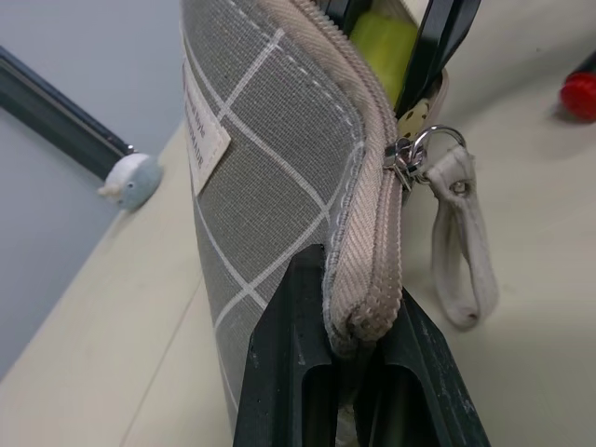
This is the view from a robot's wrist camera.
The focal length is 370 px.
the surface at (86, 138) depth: 0.771 m.
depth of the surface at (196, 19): 0.113 m.
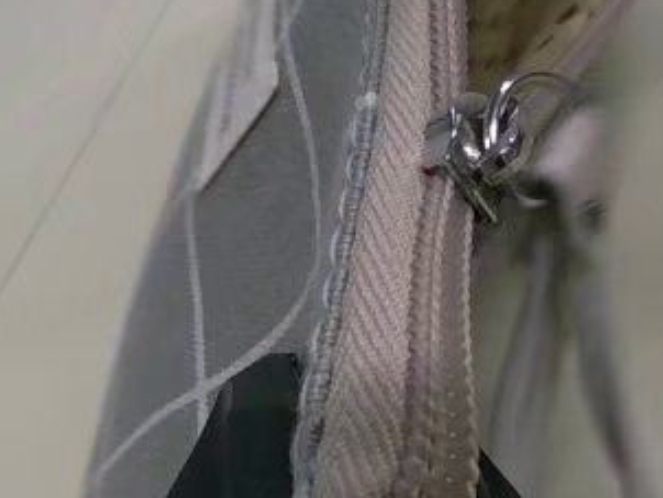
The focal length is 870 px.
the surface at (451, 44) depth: 0.091 m.
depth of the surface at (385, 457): 0.062 m.
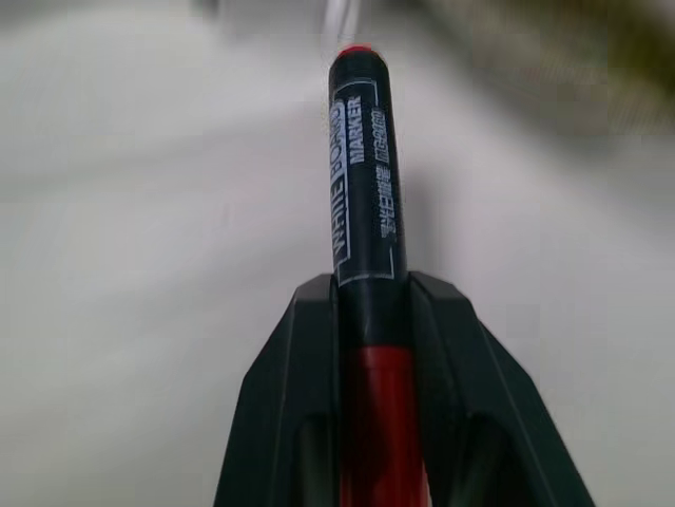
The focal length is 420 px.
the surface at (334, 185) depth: 0.102 m.
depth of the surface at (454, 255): 0.144 m.
